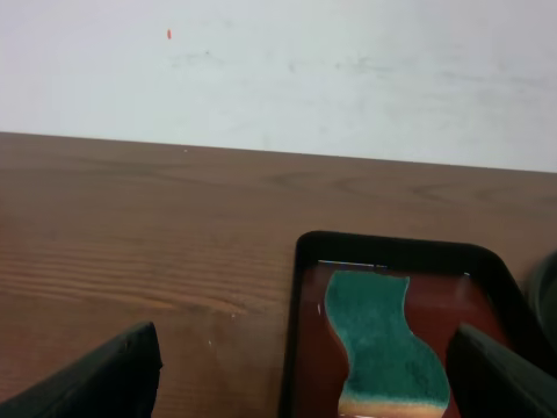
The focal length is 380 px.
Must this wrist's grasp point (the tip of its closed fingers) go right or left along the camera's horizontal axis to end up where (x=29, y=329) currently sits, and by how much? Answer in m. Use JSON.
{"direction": "left", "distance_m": 0.196}

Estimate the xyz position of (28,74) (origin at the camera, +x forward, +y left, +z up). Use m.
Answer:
(0.572, 0.364, 0.196)

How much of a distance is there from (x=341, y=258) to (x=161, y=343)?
0.585 ft

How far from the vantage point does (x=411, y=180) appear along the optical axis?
1.752 ft

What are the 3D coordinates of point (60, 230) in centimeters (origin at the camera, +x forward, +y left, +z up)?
(41.1, 22.8, -2.3)

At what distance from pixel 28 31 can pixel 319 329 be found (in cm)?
56.3

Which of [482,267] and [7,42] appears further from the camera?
[7,42]

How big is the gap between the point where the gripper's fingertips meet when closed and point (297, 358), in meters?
0.192

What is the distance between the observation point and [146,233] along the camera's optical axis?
0.407 metres

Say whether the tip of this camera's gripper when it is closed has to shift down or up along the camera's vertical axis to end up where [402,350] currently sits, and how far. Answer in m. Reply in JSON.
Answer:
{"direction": "down", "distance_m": 0.067}

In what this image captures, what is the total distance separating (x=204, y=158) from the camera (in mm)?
571

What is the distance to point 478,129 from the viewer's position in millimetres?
581

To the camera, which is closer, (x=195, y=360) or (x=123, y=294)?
(x=195, y=360)

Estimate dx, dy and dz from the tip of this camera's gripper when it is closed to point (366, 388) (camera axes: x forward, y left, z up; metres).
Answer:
(0.142, -0.051, -0.081)

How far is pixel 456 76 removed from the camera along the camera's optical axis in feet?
1.767

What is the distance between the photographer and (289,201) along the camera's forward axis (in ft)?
1.544

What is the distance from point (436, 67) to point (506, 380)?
0.554 m

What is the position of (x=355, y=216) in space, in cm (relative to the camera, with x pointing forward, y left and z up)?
(44.6, -9.3, -0.9)

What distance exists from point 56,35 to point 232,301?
0.469 metres

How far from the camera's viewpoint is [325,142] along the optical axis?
605 mm

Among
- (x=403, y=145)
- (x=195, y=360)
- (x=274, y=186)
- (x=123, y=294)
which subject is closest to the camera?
(x=195, y=360)

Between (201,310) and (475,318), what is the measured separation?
230 mm

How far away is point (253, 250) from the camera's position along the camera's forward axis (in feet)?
1.268

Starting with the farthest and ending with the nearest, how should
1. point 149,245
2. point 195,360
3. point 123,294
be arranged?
point 149,245
point 123,294
point 195,360

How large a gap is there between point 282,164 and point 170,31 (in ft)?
0.783

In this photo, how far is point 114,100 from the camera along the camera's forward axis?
0.585 meters
